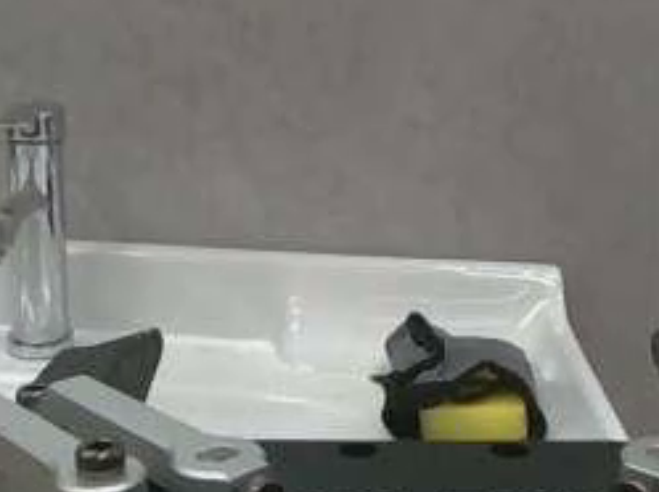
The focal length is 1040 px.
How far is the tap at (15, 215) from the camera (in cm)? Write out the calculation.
Actual size: about 19.0 cm
Edges: (12, 110), (19, 356)
Size in the image = sqrt((19 - 12)^2 + (356 - 110)^2) = 246 px
Depth = focal length * actual size / size in the image = 1040 * 19.0 / 246 = 80.3 cm
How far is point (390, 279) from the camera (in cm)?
83.0
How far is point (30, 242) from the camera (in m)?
0.768
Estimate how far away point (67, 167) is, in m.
0.849
